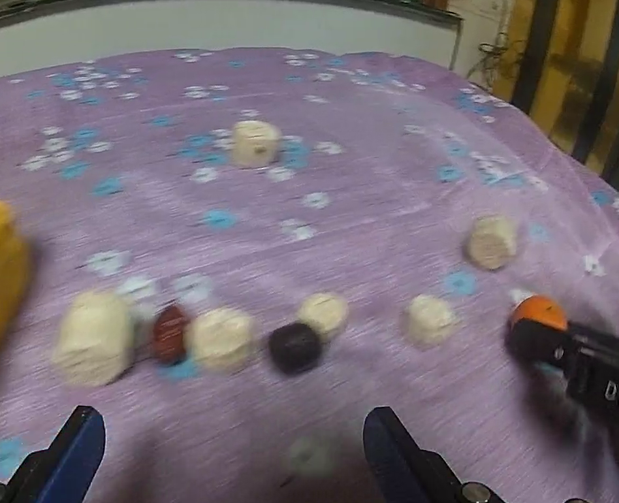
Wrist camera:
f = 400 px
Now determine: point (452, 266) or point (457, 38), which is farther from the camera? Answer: Point (457, 38) lies farther out.
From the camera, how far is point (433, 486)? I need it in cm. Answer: About 7.4 centimeters.
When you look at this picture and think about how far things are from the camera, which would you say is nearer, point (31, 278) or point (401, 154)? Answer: The closer one is point (31, 278).
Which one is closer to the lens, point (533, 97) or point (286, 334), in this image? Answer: Point (286, 334) is nearer the lens.
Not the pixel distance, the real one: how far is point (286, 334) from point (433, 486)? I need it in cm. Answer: Approximately 9.7 centimeters.
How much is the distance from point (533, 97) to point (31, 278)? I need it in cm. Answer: 151.8 centimeters
